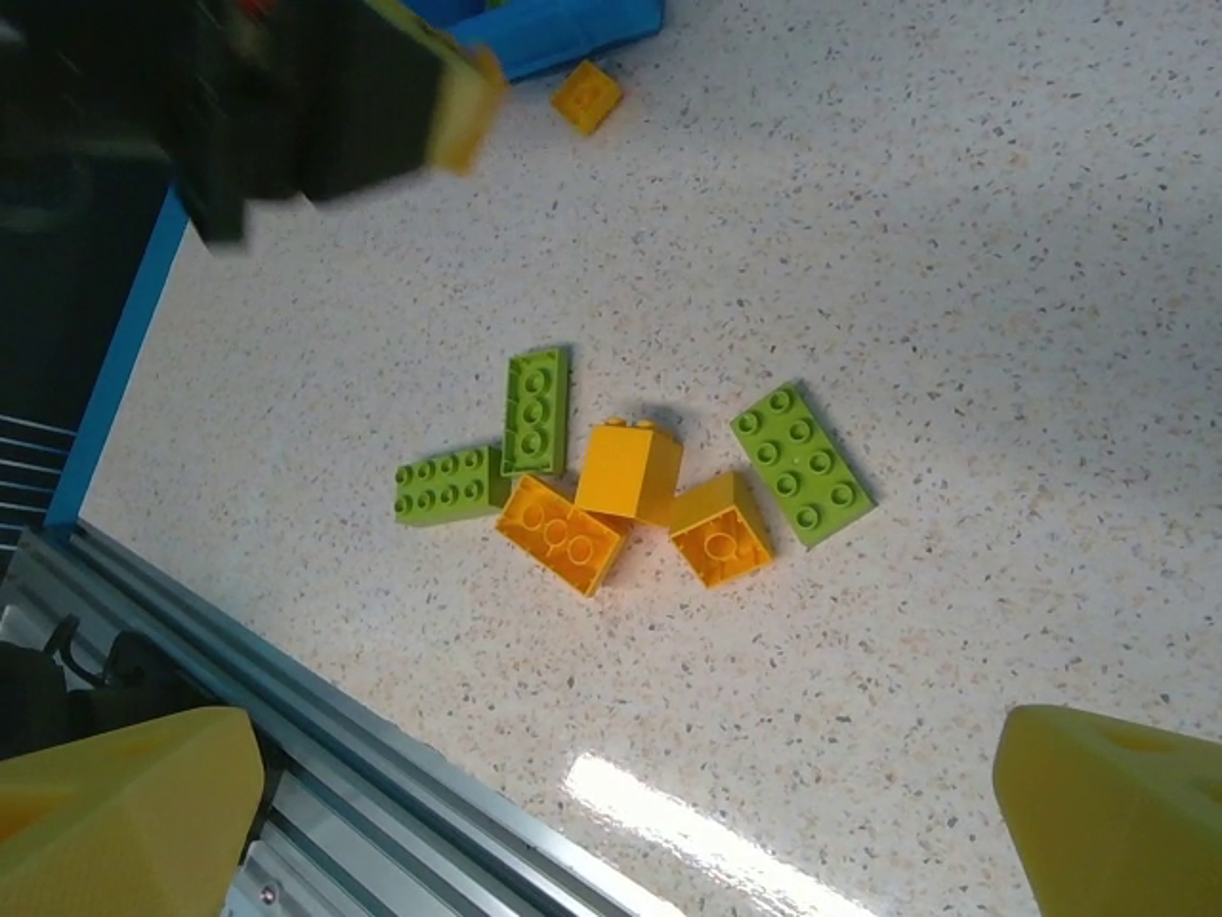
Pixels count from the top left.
From the viewpoint of someone facing the lens, which side is the green lego at (x=821, y=497) on when compared to the green brick at (x=461, y=486), right or left?
A: right B: left
-> B
Would pushing the orange lego at (x=575, y=543) to the left, as seen from the camera, move it toward the green lego at (x=821, y=497)?
A: no B: yes
-> A
